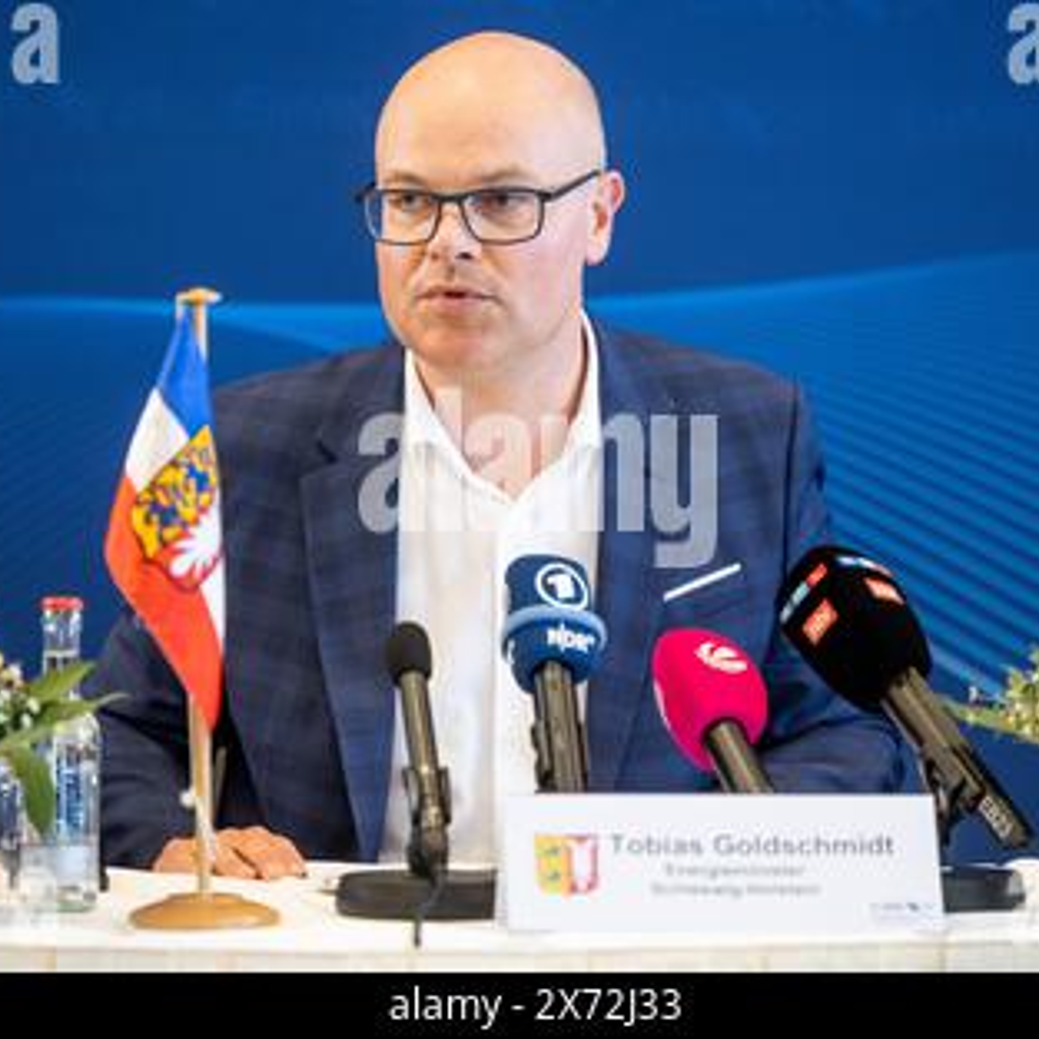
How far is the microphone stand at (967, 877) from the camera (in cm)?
622.7
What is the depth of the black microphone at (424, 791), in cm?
593.7
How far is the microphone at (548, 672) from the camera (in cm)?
602.3
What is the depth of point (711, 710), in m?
6.031
